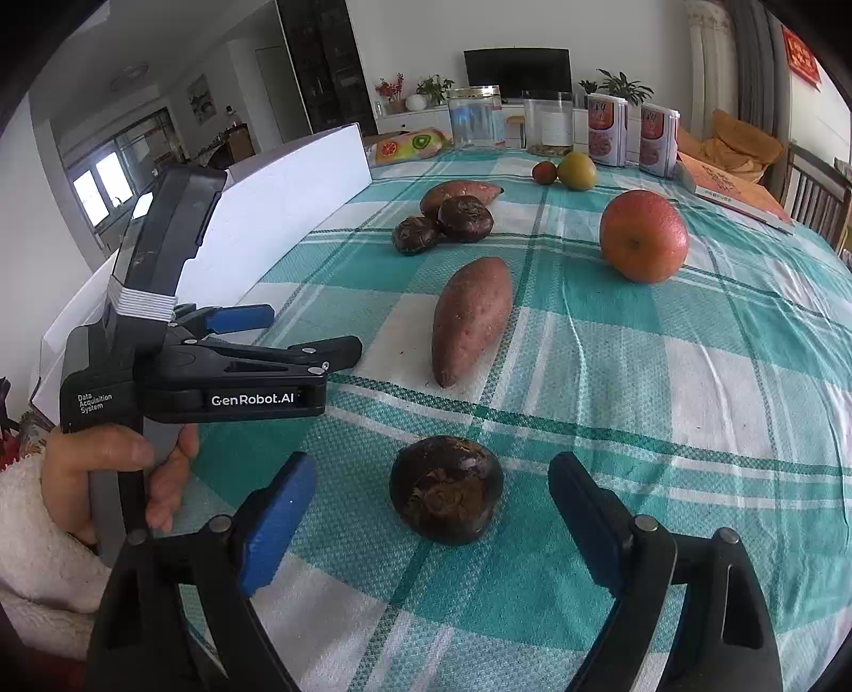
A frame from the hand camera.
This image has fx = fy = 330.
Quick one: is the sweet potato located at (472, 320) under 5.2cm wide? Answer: yes
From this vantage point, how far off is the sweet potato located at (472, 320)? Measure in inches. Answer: 6.3in
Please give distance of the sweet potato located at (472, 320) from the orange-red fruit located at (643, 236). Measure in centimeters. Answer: 13.1cm
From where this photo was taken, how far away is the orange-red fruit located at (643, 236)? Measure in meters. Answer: 0.166m
